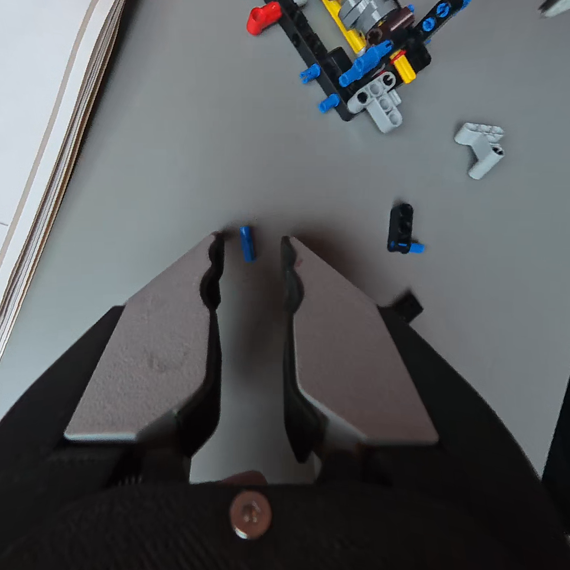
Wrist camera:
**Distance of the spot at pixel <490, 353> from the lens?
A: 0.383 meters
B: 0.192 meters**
B: 0.192 meters

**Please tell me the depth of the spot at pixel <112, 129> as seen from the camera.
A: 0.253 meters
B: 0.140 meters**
B: 0.140 meters

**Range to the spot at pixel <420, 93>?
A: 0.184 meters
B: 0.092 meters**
A: 0.184 meters

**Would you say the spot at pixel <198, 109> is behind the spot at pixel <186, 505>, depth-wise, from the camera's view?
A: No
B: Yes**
B: Yes

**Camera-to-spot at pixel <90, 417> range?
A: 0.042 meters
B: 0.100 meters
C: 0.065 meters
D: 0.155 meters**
C: 0.065 meters

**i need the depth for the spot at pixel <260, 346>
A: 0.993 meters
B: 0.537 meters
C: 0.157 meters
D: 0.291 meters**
C: 0.157 meters

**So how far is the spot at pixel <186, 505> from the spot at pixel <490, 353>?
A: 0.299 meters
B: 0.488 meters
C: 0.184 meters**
C: 0.184 meters

